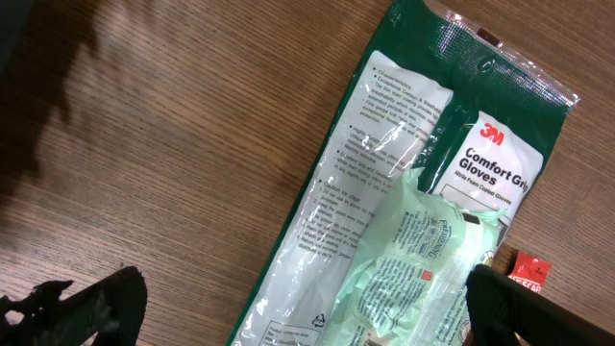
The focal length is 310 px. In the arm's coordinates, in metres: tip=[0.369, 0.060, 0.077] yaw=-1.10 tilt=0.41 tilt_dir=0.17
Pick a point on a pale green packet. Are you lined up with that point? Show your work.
Pale green packet: pixel (428, 239)
Going straight down, the gripper lands at: (288, 221)
Offset right in the picture ~ 0.065 m
Offset up in the picture ~ -0.002 m
Picture right, in the arm's axes = (cos(yaw), sin(yaw)) = (cos(-1.10), sin(-1.10)) = (0.454, -0.891)
Picture up, in the arm's axes = (-sin(yaw), cos(yaw)) = (0.891, 0.454)
Move = offset right * picture right + offset up * picture up = 0.065 * (0.454, -0.891) + (-0.002) * (0.891, 0.454) = (0.028, -0.059) m
Target = tip + move = (0.369, 0.060) + (0.028, -0.059) = (0.397, 0.001) m
Length of the move = sqrt(0.028**2 + (-0.059)**2) = 0.065 m
Lined up (within 0.02 m)? 0.065 >= 0.02, so no
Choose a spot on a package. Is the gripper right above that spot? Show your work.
Package: pixel (434, 76)
Going straight down, the gripper lands at: (288, 221)
Offset right in the picture ~ 0.084 m
Offset up in the picture ~ 0.085 m
Picture right, in the arm's axes = (cos(yaw), sin(yaw)) = (cos(-1.10), sin(-1.10)) = (0.454, -0.891)
Picture up, in the arm's axes = (-sin(yaw), cos(yaw)) = (0.891, 0.454)
Move = offset right * picture right + offset up * picture up = 0.084 * (0.454, -0.891) + 0.085 * (0.891, 0.454) = (0.114, -0.036) m
Target = tip + move = (0.369, 0.060) + (0.114, -0.036) = (0.483, 0.024) m
Length of the move = sqrt(0.114**2 + (-0.036)**2) = 0.120 m
Lined up (within 0.02 m)? 0.120 >= 0.02, so no
